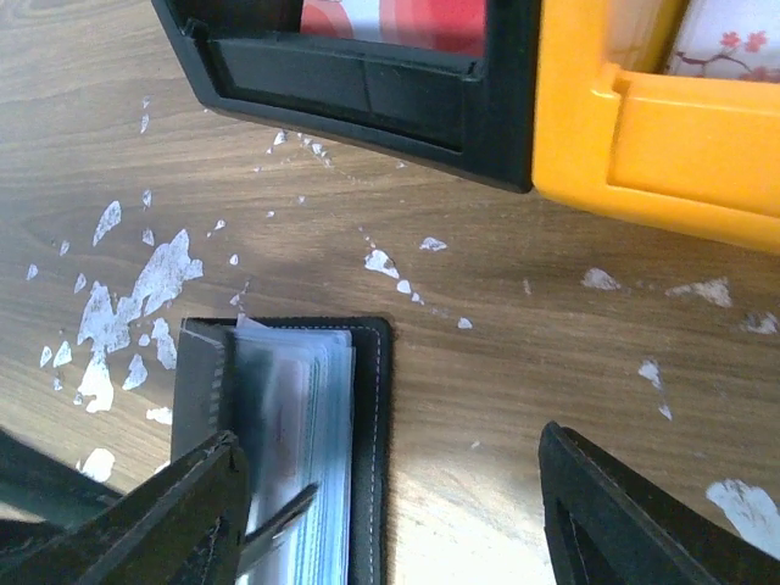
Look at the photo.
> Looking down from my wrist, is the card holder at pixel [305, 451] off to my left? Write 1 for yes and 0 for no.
1
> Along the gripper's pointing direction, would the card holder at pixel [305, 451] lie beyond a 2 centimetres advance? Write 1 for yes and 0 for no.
1
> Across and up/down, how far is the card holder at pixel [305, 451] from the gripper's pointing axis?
left by 2.5 centimetres; down by 2.9 centimetres
